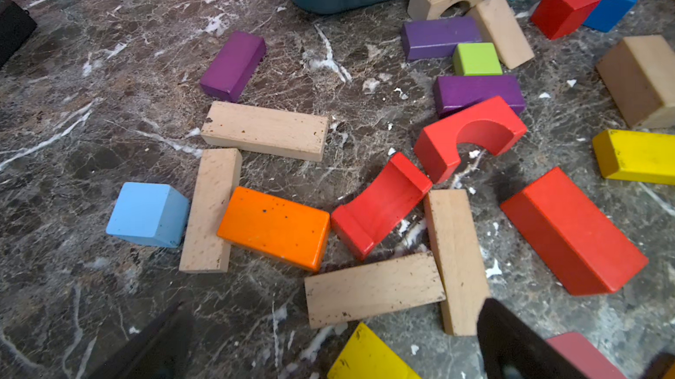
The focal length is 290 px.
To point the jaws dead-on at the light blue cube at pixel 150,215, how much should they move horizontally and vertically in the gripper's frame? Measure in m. Move the gripper 0.10 m to the left and 0.02 m down.
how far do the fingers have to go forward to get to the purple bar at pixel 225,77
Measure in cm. I'd say 17 cm.
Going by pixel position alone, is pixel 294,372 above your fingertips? No.
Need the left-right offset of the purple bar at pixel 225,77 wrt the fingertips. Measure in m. It comes to 0.09 m to the left.
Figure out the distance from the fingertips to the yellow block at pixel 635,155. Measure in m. About 0.23 m.
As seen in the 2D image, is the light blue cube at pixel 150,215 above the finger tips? Yes.
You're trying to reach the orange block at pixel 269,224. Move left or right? Easy: left.
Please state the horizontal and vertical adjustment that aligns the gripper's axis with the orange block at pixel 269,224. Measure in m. To center the orange block at pixel 269,224 on the tool axis, the gripper moves 0.04 m to the left and 0.02 m down.
